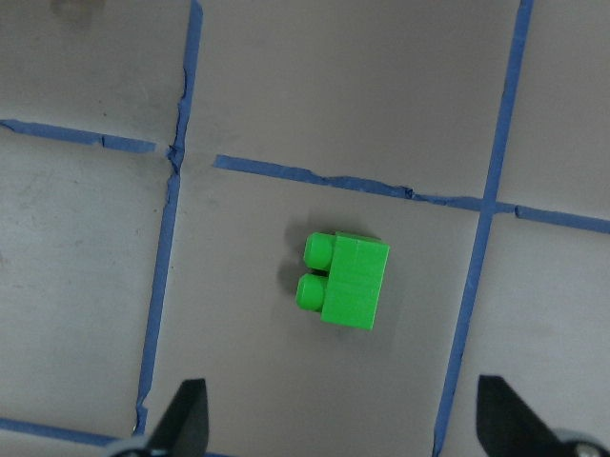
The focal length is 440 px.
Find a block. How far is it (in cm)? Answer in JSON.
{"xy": [341, 290], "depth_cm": 31.1}
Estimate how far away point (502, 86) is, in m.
0.33
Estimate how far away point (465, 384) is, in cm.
35.5
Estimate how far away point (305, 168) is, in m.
0.34
